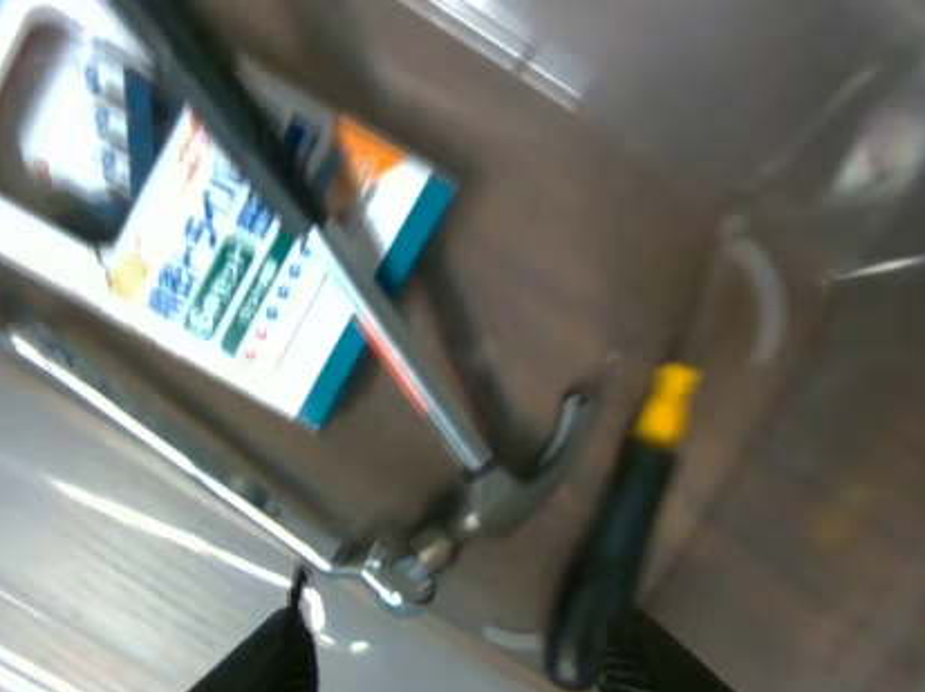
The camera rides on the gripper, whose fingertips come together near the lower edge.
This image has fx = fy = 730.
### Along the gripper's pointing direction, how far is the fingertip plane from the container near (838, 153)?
162 millimetres

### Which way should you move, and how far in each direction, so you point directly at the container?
116 millimetres right / 48 millimetres up

